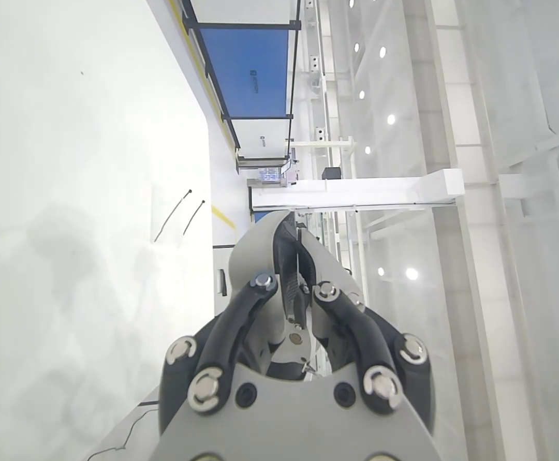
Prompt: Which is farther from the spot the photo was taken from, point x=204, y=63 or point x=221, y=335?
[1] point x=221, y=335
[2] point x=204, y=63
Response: 2

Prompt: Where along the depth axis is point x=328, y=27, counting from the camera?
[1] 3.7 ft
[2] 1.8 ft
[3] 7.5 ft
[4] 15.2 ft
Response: 4

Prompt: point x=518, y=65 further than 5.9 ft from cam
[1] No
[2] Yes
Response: 2

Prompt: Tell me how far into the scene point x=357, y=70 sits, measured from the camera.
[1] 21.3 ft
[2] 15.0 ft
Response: 2

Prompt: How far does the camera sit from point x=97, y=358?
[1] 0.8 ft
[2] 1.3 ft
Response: 1

